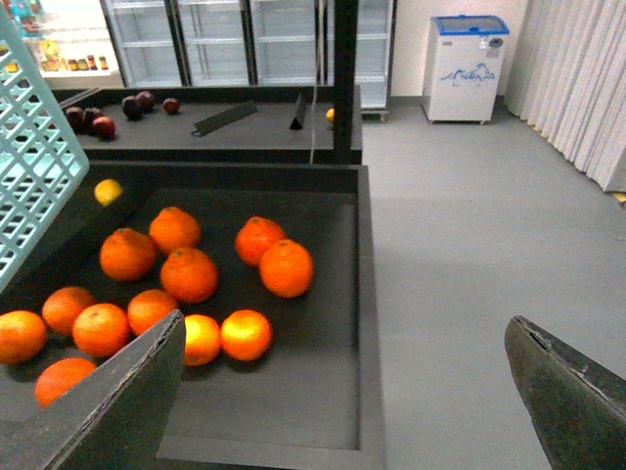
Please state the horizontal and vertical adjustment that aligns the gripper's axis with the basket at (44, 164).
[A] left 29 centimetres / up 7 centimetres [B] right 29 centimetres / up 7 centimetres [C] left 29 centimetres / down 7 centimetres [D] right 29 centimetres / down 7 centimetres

C

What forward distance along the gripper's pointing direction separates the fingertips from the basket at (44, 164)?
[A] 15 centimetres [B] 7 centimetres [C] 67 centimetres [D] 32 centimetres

D

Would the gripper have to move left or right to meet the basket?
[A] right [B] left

B

